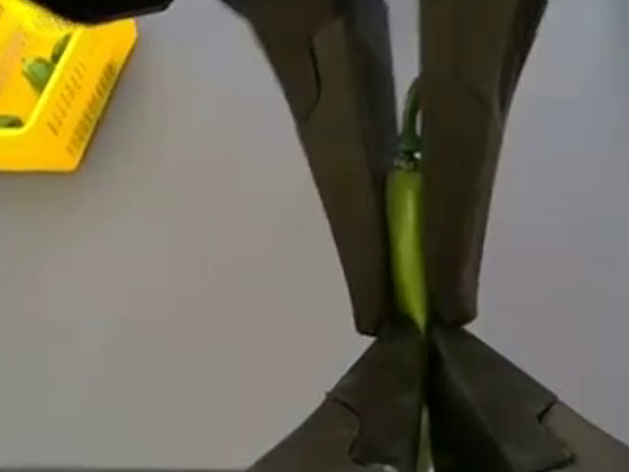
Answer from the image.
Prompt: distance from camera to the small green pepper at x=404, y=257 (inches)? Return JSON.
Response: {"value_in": 4.0}

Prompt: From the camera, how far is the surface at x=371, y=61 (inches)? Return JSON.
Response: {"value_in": 4.2}

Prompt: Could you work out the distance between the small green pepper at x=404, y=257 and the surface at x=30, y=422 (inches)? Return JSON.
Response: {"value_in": 11.6}

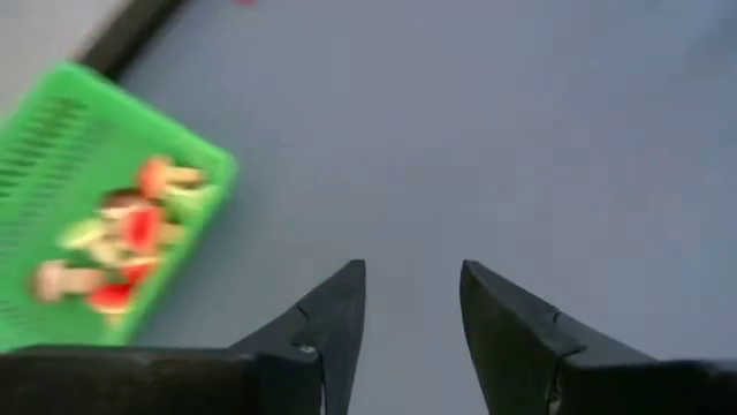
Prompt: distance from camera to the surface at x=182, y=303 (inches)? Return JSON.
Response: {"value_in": 9.7}

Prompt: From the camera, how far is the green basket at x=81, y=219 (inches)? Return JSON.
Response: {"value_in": 9.5}

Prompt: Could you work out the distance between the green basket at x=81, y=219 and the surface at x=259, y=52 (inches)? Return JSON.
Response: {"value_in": 6.4}

